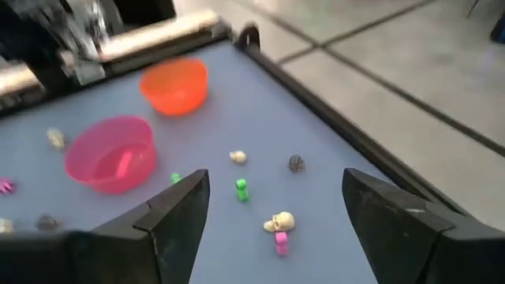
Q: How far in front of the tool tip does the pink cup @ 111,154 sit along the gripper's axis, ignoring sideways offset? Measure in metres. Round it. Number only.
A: 0.26
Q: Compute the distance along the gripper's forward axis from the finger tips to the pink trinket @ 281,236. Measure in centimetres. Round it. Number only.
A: 12
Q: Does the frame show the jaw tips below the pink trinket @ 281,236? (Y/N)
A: N.
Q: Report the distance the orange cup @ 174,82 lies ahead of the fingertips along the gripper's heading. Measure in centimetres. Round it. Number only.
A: 41
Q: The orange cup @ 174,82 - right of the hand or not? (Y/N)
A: N.
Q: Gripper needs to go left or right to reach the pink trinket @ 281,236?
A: right
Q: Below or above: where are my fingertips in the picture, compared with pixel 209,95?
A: Below.
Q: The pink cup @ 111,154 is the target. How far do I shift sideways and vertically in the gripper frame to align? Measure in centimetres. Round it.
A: left: 22 and down: 10
